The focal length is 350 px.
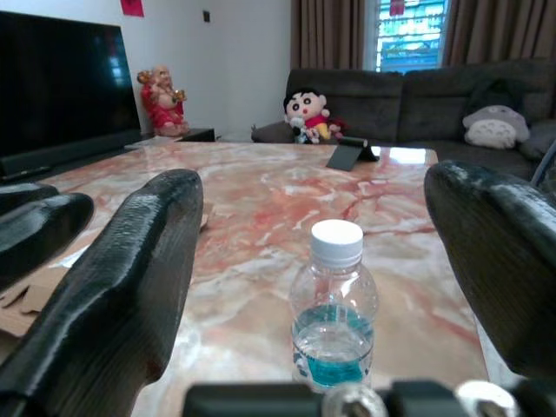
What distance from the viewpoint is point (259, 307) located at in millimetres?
357

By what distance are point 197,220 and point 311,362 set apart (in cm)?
15.3

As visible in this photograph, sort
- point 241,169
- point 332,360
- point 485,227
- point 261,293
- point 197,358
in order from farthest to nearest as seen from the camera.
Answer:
point 241,169 → point 261,293 → point 197,358 → point 332,360 → point 485,227

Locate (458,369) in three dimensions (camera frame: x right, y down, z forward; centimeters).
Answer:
(14.4, 13.2, 27.7)

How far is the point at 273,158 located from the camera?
36.31 inches

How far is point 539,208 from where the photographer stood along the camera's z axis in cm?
6.4

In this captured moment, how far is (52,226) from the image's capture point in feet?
0.575

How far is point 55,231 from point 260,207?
1.442 feet

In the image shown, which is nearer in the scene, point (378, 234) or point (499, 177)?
point (499, 177)

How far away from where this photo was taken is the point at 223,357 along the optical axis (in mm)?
300

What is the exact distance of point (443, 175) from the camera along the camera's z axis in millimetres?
90

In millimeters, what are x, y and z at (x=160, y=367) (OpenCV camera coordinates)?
(-25, 35, 74)

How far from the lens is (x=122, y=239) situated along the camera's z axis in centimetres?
6.2

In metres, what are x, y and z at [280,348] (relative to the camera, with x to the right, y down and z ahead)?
(0.003, 0.127, 0.306)

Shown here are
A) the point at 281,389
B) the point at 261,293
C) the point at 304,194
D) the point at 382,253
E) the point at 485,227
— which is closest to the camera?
the point at 281,389

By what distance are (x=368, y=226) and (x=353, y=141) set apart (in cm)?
34.7

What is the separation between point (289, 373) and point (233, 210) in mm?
351

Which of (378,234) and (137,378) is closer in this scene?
(137,378)

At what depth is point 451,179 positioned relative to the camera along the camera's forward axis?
0.086 metres

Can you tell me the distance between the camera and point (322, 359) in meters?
0.209

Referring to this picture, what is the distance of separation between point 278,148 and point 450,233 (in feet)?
3.085

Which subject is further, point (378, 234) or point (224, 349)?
point (378, 234)

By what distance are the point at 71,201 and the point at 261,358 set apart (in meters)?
0.197
